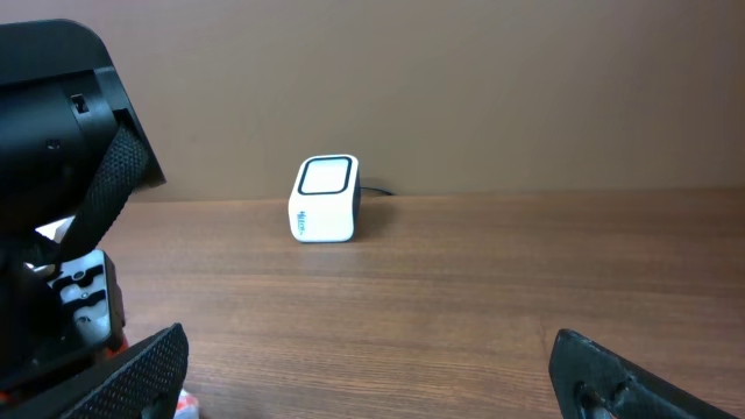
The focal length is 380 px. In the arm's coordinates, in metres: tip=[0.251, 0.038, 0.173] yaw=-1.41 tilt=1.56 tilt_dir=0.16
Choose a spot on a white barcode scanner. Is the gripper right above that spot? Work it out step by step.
White barcode scanner: pixel (324, 198)
Going straight down, the gripper lands: below the image
Gap right in the image ≈ -0.077 m
Gap up in the image ≈ 0.395 m
Image right, in the arm's axes = (cos(yaw), sin(yaw)) = (cos(-1.41), sin(-1.41)) = (0.160, -0.987)
Image up, in the arm's axes = (-sin(yaw), cos(yaw)) = (0.987, 0.160)
Move = gap right * image right + gap up * image up = -0.077 * (0.160, -0.987) + 0.395 * (0.987, 0.160) = (0.378, 0.139) m
New position = tip + move = (0.251, 0.038) + (0.378, 0.139) = (0.629, 0.177) m
Distance to move = sqrt(0.378^2 + 0.139^2) = 0.403 m
Lined up (within 0.02 m)? 0.403 >= 0.02, so no
